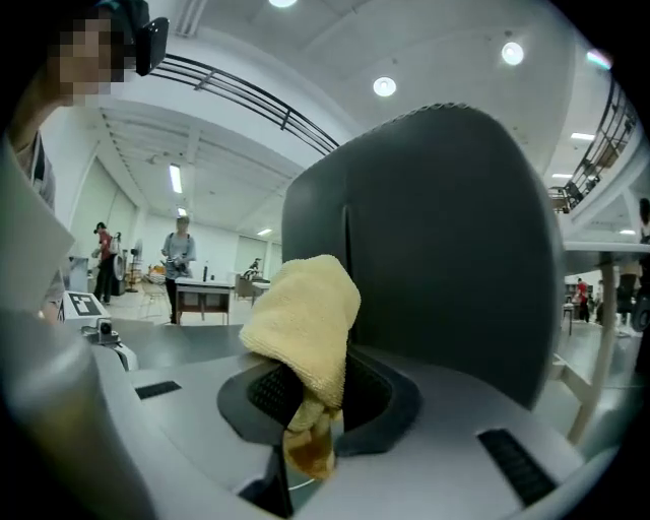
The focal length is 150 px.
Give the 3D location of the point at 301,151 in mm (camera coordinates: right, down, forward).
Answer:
(-390, -1818, 2187)

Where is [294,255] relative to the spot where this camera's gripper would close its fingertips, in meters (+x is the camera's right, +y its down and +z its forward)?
(-0.036, -0.063, 0.102)

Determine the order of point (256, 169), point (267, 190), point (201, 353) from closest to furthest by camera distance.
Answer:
point (201, 353) → point (256, 169) → point (267, 190)

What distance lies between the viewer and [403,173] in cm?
10.1

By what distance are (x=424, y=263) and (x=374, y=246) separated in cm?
4.2

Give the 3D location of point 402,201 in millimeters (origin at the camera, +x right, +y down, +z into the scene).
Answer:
(59, -46, 105)

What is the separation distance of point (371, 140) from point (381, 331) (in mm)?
174

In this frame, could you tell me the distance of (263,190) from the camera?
3333 millimetres

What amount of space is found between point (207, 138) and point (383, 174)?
308.5 cm

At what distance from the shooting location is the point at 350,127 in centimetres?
350.2

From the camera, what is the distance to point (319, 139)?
2.716 m

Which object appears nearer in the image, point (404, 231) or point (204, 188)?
point (404, 231)

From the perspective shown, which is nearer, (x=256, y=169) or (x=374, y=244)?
(x=374, y=244)

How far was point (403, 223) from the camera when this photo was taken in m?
0.106

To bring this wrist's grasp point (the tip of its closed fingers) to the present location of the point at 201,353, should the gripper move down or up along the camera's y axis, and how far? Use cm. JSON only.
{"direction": "down", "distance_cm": 59.4}

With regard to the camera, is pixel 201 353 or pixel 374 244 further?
pixel 201 353

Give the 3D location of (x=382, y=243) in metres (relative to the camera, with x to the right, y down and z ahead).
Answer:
(0.047, -0.016, 0.120)

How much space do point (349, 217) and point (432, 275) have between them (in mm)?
86

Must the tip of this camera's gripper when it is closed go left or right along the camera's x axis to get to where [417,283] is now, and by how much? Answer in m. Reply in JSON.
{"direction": "right", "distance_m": 0.075}

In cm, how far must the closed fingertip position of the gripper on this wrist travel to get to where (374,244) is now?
8.6

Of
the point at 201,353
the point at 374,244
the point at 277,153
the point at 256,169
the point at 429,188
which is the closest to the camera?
the point at 429,188

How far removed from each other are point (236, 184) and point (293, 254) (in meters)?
3.878

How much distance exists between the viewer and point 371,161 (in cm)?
11.9

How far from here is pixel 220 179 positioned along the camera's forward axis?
275.2 centimetres

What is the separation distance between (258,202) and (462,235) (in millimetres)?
4600

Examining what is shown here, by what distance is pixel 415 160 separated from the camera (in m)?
0.093

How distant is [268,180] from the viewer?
2941mm
